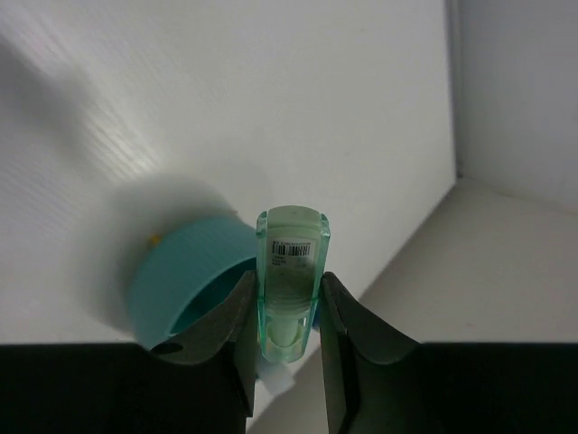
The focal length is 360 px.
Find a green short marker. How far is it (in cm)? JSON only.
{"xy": [291, 262], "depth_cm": 12.1}
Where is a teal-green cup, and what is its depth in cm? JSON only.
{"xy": [177, 280], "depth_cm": 25.5}
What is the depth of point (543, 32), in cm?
45.5
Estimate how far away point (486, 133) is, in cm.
63.4
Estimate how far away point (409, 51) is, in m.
0.44
